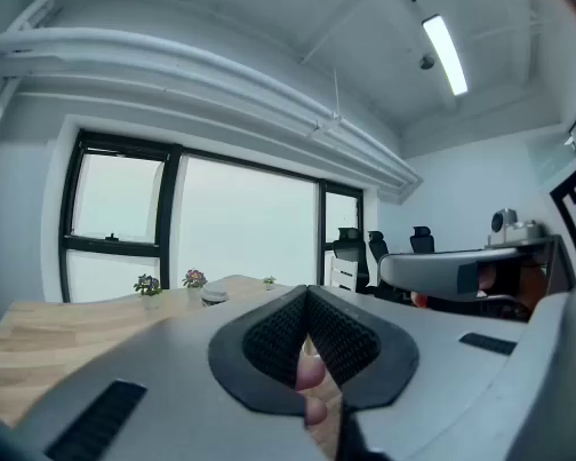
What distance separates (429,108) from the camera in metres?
1.962

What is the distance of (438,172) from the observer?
222.5 cm

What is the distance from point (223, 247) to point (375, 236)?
1975mm

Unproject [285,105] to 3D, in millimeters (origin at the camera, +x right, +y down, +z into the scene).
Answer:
(-37, -949, 1112)

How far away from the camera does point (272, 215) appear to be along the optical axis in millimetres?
1916

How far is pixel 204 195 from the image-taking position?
1.533 metres

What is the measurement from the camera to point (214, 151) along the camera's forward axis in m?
1.447

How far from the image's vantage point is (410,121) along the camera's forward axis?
2.481 metres

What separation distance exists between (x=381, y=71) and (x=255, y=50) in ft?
5.551

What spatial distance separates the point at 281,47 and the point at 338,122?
1.380 metres

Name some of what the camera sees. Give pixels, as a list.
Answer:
- cup (214, 295)

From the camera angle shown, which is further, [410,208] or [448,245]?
[410,208]

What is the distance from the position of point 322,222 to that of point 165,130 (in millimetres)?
1924

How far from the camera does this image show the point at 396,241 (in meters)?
2.802

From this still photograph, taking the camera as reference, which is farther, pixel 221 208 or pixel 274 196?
pixel 274 196

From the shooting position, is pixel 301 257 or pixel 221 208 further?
pixel 301 257

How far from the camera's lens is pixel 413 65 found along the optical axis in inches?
50.25

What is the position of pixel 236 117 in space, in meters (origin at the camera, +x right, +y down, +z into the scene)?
(-0.463, -0.946, 1.250)
